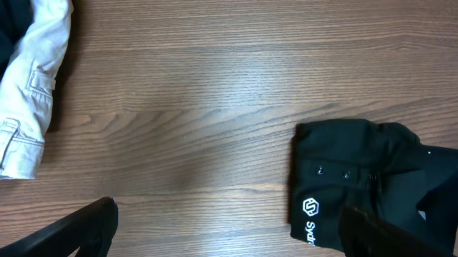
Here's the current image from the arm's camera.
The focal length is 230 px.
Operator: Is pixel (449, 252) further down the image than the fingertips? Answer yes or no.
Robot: Yes.
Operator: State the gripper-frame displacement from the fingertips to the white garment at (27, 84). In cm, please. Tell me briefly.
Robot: 20.3 cm left, 1.1 cm up and 15.6 cm forward, gripper frame.
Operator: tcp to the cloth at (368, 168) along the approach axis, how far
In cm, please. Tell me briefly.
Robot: Roughly 20.1 cm.
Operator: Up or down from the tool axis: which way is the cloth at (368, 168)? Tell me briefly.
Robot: Move the gripper down.
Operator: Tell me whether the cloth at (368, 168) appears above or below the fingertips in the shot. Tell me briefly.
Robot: In the shot, the cloth at (368, 168) is above the fingertips.
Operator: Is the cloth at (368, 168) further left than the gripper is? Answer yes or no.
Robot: No.
